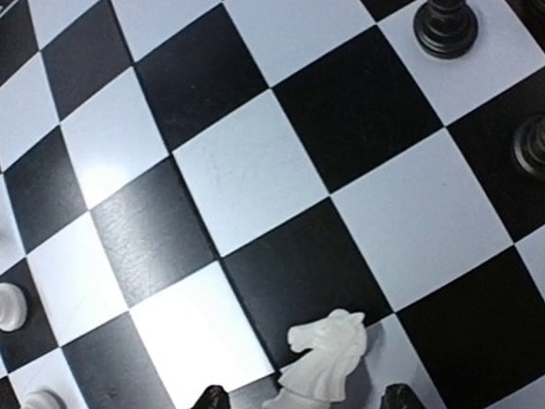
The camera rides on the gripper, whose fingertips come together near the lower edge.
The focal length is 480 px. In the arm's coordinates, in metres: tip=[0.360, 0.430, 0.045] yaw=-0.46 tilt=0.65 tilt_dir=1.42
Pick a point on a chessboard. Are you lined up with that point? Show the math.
Chessboard: at (208, 136)
Spot straight below the gripper: (307, 406)
Error right in the picture ~ -0.028 m
Error up in the picture ~ 0.064 m
Picture right, in the arm's axes = (cos(yaw), sin(yaw)) = (cos(-0.46), sin(-0.46)) = (0.896, -0.444)
Picture up, in the arm's axes = (-sin(yaw), cos(yaw)) = (0.444, 0.896)
Move = error right * picture right + error up * picture up = -0.028 * (0.896, -0.444) + 0.064 * (0.444, 0.896) = (0.003, 0.070) m
Goal = tip + move = (0.360, 0.430) + (0.003, 0.070) = (0.363, 0.500) m
Distance to move = sqrt(0.003**2 + 0.070**2) = 0.070 m
Lined up (within 0.02 m)? 0.070 >= 0.02, so no
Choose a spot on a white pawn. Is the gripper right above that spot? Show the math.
White pawn: at (4, 307)
Spot straight below the gripper: (307, 406)
Error right in the picture ~ -0.100 m
Error up in the picture ~ 0.013 m
Picture right, in the arm's axes = (cos(yaw), sin(yaw)) = (cos(-0.46), sin(-0.46)) = (0.896, -0.444)
Picture up, in the arm's axes = (-sin(yaw), cos(yaw)) = (0.444, 0.896)
Move = error right * picture right + error up * picture up = -0.100 * (0.896, -0.444) + 0.013 * (0.444, 0.896) = (-0.084, 0.056) m
Goal = tip + move = (0.360, 0.430) + (-0.084, 0.056) = (0.276, 0.486) m
Distance to move = sqrt((-0.084)**2 + 0.056**2) = 0.101 m
Lined up (within 0.02 m)? 0.101 >= 0.02, so no
